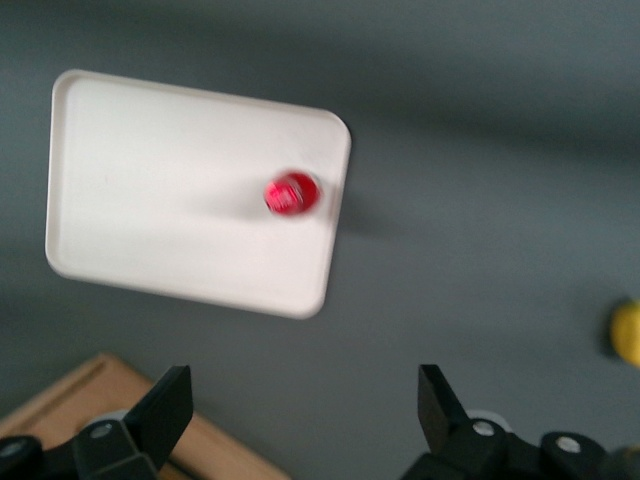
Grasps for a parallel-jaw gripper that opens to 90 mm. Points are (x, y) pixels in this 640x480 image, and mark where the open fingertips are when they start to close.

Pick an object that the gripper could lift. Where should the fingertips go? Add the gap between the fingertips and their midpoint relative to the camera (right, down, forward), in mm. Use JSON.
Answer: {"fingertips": [[282, 164], [305, 224]], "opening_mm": 64, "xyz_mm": [-31, -46, 391]}

